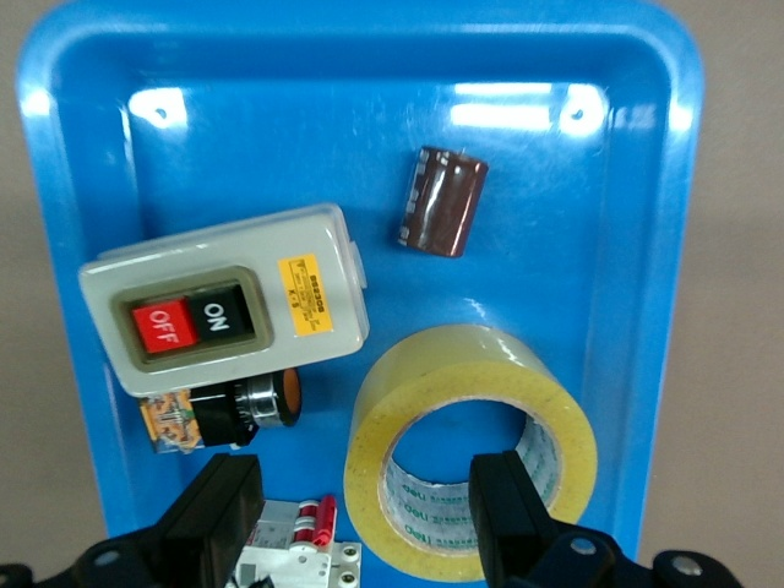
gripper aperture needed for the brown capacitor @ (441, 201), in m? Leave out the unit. 0.028
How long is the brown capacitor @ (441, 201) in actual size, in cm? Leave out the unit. 4.3
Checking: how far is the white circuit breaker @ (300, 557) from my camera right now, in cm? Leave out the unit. 23.0
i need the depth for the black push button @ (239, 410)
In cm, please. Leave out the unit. 21.2
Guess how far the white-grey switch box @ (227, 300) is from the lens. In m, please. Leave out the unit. 0.173
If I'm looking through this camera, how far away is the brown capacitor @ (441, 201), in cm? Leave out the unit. 19.7
